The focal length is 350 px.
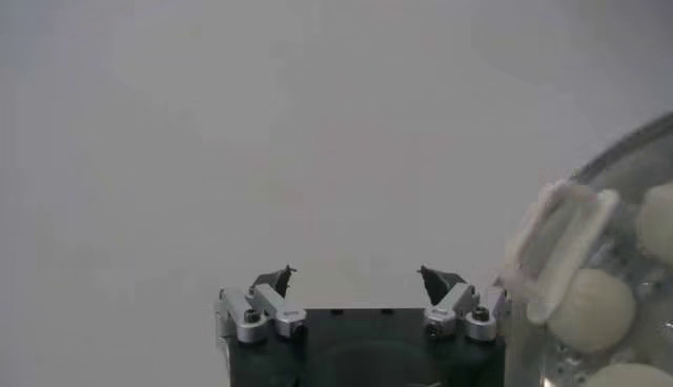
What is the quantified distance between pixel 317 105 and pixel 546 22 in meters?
0.458

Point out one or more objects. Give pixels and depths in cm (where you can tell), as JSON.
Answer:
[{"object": "white handle", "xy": [557, 247]}, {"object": "baozi", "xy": [589, 309], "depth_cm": 29.4}]

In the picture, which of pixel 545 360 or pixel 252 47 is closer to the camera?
pixel 545 360

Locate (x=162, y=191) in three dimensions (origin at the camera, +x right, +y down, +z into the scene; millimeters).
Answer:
(-269, -5, 526)

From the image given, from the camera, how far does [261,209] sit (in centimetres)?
52.8

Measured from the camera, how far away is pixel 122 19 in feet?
1.859

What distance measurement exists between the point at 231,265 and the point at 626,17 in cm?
83.1

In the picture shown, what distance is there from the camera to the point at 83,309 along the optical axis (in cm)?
48.7

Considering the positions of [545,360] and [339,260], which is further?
[339,260]

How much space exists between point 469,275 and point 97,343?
55.4 cm

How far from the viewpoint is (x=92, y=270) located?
498 millimetres

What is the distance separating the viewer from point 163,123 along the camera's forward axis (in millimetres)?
545

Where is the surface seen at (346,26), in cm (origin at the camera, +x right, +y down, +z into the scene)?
(1.4, -29.2, 59.8)

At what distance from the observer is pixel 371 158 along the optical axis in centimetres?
55.6

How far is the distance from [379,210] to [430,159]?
0.124m

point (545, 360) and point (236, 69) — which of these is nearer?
point (545, 360)

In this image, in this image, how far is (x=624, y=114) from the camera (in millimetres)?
605

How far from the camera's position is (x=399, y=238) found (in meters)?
0.539
